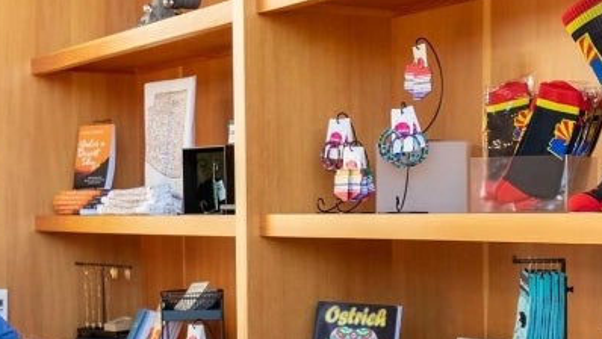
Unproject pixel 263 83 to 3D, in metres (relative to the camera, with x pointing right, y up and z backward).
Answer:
(-0.09, 0.21, -3.23)

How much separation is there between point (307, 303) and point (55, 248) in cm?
175

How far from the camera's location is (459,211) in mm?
2946

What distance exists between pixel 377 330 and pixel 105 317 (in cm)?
192

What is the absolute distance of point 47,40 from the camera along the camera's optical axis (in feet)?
15.7

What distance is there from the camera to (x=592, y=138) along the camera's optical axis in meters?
2.53

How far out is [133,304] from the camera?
4.85 meters

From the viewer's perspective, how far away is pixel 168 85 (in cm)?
423

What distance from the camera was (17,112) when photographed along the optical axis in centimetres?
474

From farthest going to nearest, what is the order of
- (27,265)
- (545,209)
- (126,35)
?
1. (27,265)
2. (126,35)
3. (545,209)

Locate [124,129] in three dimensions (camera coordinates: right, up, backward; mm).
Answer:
(-666, 151, -4904)

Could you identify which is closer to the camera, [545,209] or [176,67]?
[545,209]

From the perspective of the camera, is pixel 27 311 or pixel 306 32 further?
pixel 27 311

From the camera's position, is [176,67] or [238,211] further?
[176,67]

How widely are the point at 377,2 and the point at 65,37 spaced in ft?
6.43

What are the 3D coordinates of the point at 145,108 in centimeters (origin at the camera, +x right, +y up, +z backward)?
(-52, 21, -437)

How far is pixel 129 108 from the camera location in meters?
4.90

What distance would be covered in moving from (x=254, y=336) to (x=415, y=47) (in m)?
0.83

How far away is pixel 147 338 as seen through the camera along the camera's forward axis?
13.9 feet

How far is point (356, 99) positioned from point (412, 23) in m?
0.24

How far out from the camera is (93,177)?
466cm

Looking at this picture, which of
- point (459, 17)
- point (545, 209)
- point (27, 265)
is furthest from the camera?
point (27, 265)

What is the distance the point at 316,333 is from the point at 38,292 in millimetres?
1801
